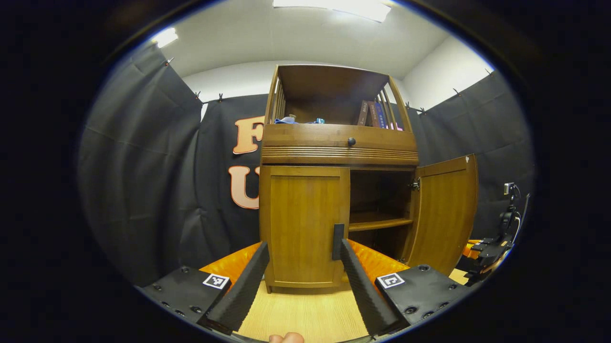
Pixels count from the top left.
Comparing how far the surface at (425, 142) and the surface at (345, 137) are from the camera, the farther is the surface at (425, 142).
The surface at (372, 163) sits 41 cm from the camera.
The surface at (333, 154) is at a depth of 42 cm.
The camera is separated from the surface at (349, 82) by 59 cm.
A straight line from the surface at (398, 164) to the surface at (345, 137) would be 19 cm long.
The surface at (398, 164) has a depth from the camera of 40 cm.
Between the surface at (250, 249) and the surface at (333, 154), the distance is 35 cm.
